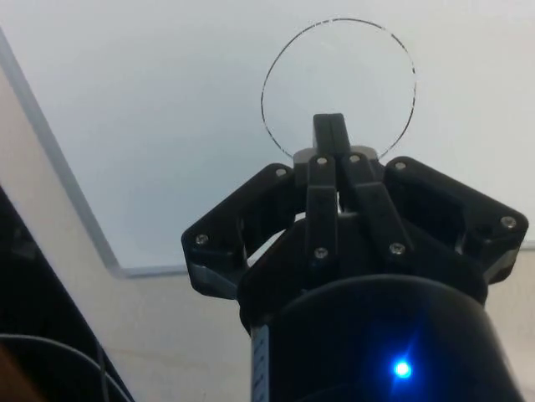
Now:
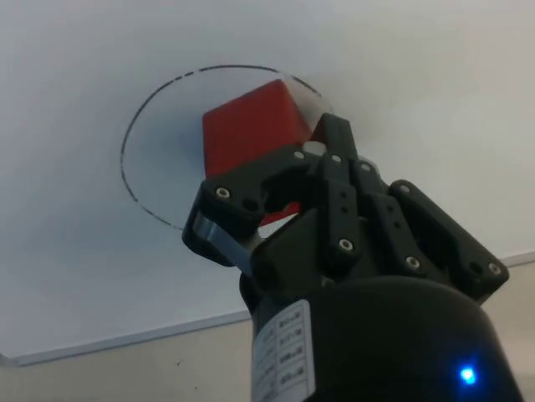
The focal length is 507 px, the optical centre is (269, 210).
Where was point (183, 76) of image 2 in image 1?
[321, 25]
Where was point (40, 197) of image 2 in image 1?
[203, 107]
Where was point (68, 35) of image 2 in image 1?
out of view
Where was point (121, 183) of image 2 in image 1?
[258, 106]
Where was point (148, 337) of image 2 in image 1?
hidden
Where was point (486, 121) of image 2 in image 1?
[522, 96]
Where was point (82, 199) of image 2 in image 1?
[228, 115]
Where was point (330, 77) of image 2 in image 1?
[416, 40]
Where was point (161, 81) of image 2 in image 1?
[307, 27]
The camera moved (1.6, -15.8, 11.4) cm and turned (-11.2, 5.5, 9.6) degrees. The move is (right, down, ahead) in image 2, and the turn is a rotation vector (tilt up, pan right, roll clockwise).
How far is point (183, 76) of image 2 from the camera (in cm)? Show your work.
In image 1: (321, 25)
Lens distortion: small
Without the rotation = (321, 25) rotated by (11.2, -5.5, -9.6) degrees = (232, -99)
Disparity in y = -99 - 76 = -175 px
Pixels from centre = -99 - 210 = -309 px
Depth = (focal length * move down - pixels from centre * move ahead) / disparity = (507 * (-15.8) - (-309) * 11.4) / (-175) = (-8010.6 - (-3522.6)) / (-175) = -4488 / (-175) = 25.6 cm
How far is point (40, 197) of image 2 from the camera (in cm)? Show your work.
In image 1: (203, 107)
Lens distortion: small
Without the rotation = (203, 107) rotated by (11.2, -5.5, -9.6) degrees = (121, 13)
Disparity in y = 13 - 197 = -184 px
Pixels from centre = 13 - 210 = -197 px
Depth = (focal length * move down - pixels from centre * move ahead) / disparity = (507 * (-15.8) - (-197) * 11.4) / (-184) = (-8010.6 - (-2245.8)) / (-184) = -5764.8 / (-184) = 31.3 cm
